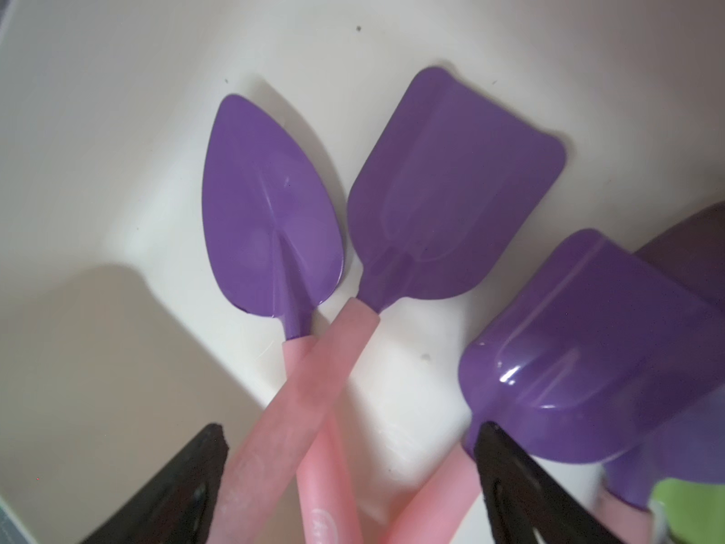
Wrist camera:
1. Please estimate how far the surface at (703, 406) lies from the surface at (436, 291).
Roughly 4.1 inches.
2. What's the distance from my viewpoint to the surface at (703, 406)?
Roughly 4.6 inches.
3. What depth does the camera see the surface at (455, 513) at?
Roughly 5.4 inches.
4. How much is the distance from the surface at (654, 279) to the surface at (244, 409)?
Roughly 7.8 inches.
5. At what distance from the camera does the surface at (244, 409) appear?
Roughly 6.8 inches.
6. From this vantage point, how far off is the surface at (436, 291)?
Roughly 5.7 inches.
